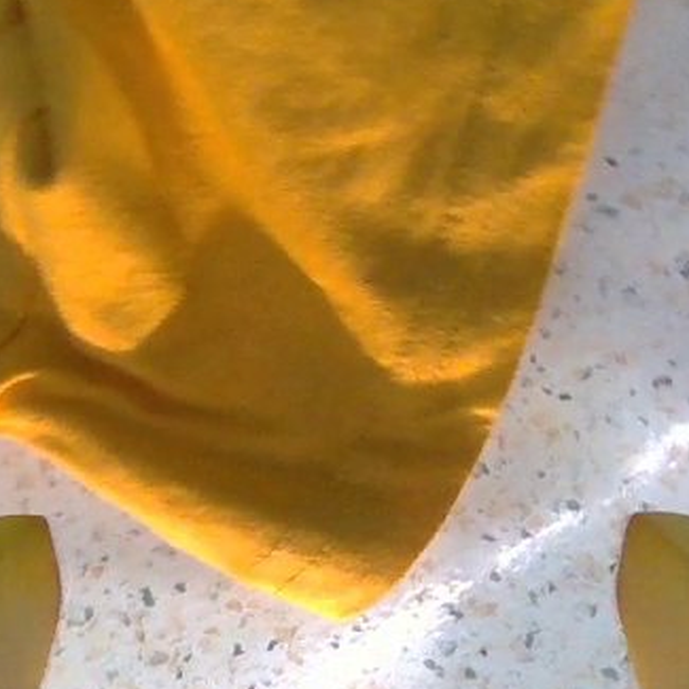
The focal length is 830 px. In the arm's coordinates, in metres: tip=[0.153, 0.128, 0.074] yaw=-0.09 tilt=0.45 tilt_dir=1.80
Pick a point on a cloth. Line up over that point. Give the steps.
Cloth: pixel (121, 96)
Spot straight below the gripper: (384, 432)
Gap right in the picture ≈ -0.047 m
Gap up in the picture ≈ 0.061 m
Picture right, in the arm's axes = (cos(yaw), sin(yaw)) = (cos(-0.09), sin(-0.09)) = (0.996, -0.090)
Picture up, in the arm's axes = (-sin(yaw), cos(yaw)) = (0.090, 0.996)
Move = gap right × picture right + gap up × picture up = -0.047 × (0.996, -0.090) + 0.061 × (0.090, 0.996) = (-0.041, 0.065) m
New position = tip + move = (0.153, 0.128) + (-0.041, 0.065) = (0.112, 0.193) m
Distance to move = √((-0.041)² + 0.065²) = 0.077 m
Lined up already (within 0.02 m)? 0.077 ≥ 0.02, so no
